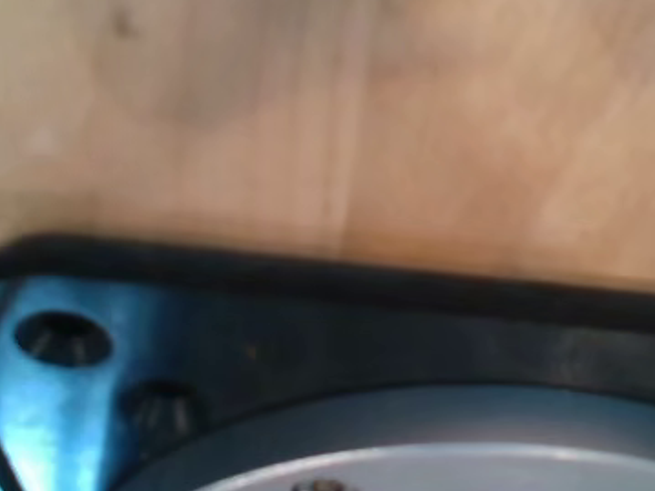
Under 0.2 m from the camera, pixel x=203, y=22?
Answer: Yep
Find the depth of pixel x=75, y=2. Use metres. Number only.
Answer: 0.108
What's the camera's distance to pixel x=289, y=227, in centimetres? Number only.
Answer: 13.1
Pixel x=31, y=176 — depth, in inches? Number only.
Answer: 5.0
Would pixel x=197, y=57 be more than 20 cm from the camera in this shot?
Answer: Nope
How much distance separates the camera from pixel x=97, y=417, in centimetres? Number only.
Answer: 15.4
